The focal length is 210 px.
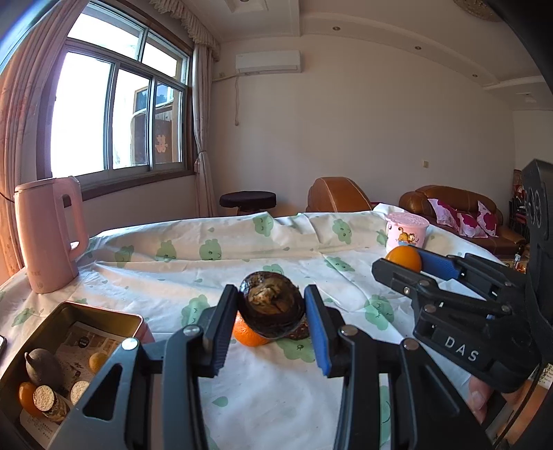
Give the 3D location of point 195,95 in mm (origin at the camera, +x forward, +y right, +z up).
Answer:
(1826, -823, 1544)

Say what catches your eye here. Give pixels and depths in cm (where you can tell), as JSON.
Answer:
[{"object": "orange", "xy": [403, 258], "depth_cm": 14.2}, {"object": "small mandarin", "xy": [247, 336], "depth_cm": 19.0}, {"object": "dark pear-shaped fruit", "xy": [43, 365]}, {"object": "dark halved fruit", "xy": [271, 306], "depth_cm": 10.5}, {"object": "tablecloth", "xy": [207, 249], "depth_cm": 40.0}]

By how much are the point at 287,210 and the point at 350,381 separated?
2.563m

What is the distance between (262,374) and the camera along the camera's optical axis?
16.9 centimetres

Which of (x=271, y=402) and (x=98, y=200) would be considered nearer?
(x=271, y=402)

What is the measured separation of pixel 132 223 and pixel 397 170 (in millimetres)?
2884

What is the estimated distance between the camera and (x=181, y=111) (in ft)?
6.172

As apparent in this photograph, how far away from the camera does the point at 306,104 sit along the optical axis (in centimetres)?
213.6

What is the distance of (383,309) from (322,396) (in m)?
0.153

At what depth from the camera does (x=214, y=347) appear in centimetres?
7.1

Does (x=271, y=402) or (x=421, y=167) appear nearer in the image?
(x=271, y=402)

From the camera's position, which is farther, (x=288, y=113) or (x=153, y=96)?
(x=288, y=113)

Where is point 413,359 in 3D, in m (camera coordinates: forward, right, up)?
(0.054, 0.052, -0.045)

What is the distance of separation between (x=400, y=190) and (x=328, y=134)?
1166 mm

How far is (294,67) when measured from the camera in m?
1.899

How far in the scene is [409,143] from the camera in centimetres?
208.7

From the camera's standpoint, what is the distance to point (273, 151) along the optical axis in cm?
237.8

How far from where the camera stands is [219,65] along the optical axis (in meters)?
2.016
